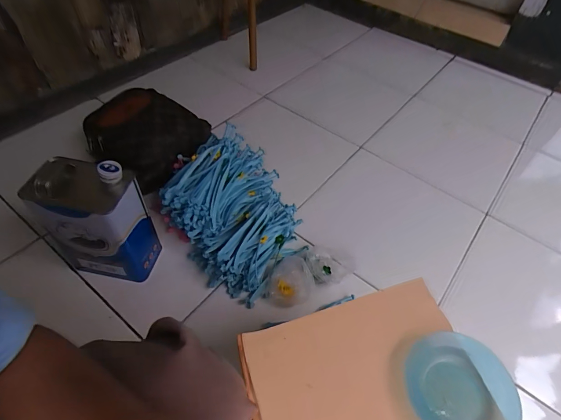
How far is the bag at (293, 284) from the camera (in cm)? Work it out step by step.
Edges: (290, 255), (290, 307)
True size ≈ 11.0 cm
Apparent size = 307 - 255 = 52 px
Focal length ≈ 340 px
Depth = focal length * true size / apparent size = 340 * 11.0 / 52 = 71.9 cm
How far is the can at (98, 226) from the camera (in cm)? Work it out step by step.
Edges: (18, 197), (142, 197)
True size ≈ 24.4 cm
Apparent size = 142 - 18 = 124 px
Depth = focal length * true size / apparent size = 340 * 24.4 / 124 = 66.9 cm
